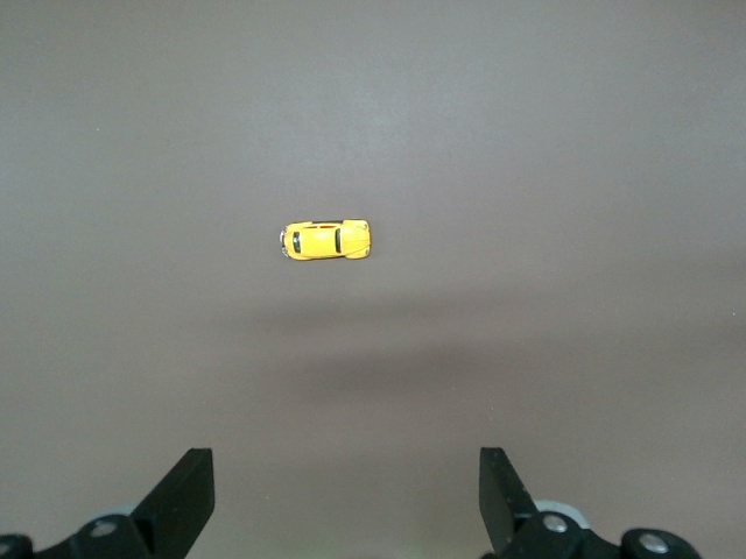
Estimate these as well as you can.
- Give me the side offset to the yellow beetle car, measured from the fingertips. Give it in cm. Return JSON. Use signs: + is right.
- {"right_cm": -5.1}
- how far is the yellow beetle car in front of gripper along the direction its pointing
Give it in cm. Return JSON.
- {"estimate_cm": 38.6}
- To aim at the yellow beetle car, must I shift up or down in what my camera sees? Return JSON.
- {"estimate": "up"}
